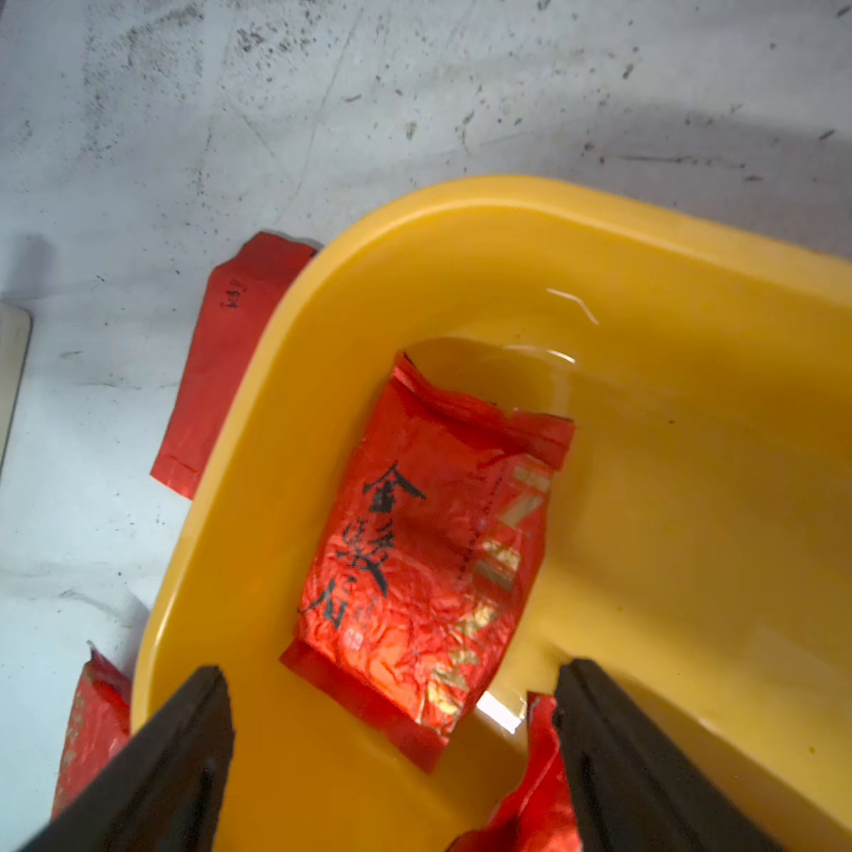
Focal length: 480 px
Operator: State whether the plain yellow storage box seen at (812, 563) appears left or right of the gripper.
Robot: Right
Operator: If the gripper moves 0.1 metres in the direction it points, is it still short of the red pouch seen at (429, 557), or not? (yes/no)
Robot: No
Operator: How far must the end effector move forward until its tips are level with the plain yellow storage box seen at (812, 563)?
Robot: 1.0 inches
